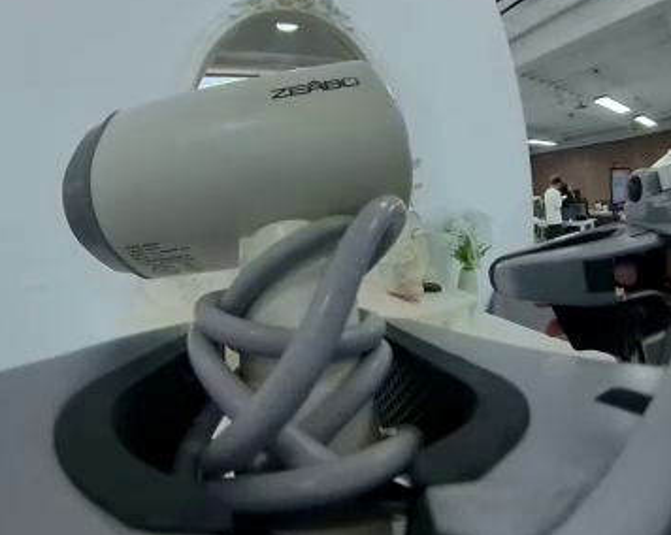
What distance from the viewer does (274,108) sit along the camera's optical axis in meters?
0.083

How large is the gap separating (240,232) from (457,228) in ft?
2.184

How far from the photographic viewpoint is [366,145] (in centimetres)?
8.8

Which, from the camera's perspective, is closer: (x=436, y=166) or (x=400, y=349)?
(x=400, y=349)

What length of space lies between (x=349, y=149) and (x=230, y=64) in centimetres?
60.7

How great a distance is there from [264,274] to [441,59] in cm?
93.1

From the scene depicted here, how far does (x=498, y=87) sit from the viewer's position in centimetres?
84.2

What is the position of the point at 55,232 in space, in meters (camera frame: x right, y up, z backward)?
(-0.574, 0.032, -0.431)

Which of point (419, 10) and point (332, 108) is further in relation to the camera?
point (419, 10)

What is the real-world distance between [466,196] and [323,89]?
82.5 cm

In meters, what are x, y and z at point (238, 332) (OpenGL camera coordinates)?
(-0.029, -0.021, -0.087)

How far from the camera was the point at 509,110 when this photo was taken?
88.7cm

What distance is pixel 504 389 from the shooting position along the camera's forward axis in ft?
0.230

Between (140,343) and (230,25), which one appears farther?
(230,25)

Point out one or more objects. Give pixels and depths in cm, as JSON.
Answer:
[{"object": "dryer", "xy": [238, 170], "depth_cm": 8.6}]

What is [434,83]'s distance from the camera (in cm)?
68.7

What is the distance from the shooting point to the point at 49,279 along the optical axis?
448mm

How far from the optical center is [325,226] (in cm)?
9.1
